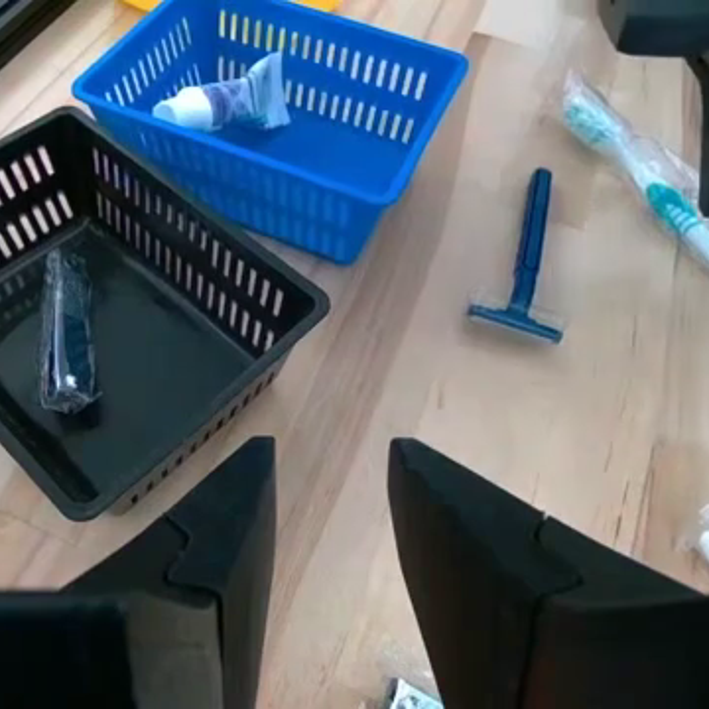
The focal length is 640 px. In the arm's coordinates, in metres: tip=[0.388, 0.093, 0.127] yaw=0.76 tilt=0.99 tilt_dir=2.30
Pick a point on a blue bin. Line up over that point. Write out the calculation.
Blue bin: pixel (304, 180)
Where the gripper would land: (295, 648)
Error right in the image ≈ 0.003 m
Error up in the image ≈ 0.163 m
Image right, in the arm's axes = (cos(yaw), sin(yaw)) = (cos(0.76), sin(0.76)) = (0.725, 0.689)
Image up, in the arm's axes = (-sin(yaw), cos(yaw)) = (-0.689, 0.725)
Move = error right * image right + error up * image up = 0.003 * (0.725, 0.689) + 0.163 * (-0.689, 0.725) = (-0.110, 0.120) m
Target = tip + move = (0.388, 0.093) + (-0.110, 0.120) = (0.278, 0.213) m
Length of the move = sqrt((-0.110)^2 + 0.120^2) = 0.163 m
Lined up to begin with (within 0.02 m)? 0.163 >= 0.02, so no
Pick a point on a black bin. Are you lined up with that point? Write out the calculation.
Black bin: pixel (203, 306)
Where the gripper would land: (295, 648)
Error right in the image ≈ -0.039 m
Error up in the image ≈ 0.138 m
Image right, in the arm's axes = (cos(yaw), sin(yaw)) = (cos(0.76), sin(0.76)) = (0.725, 0.689)
Image up, in the arm's axes = (-sin(yaw), cos(yaw)) = (-0.689, 0.725)
Move = error right * image right + error up * image up = -0.039 * (0.725, 0.689) + 0.138 * (-0.689, 0.725) = (-0.123, 0.073) m
Target = tip + move = (0.388, 0.093) + (-0.123, 0.073) = (0.265, 0.166) m
Length of the move = sqrt((-0.123)^2 + 0.073^2) = 0.143 m
Lined up (within 0.02 m)? 0.143 >= 0.02, so no
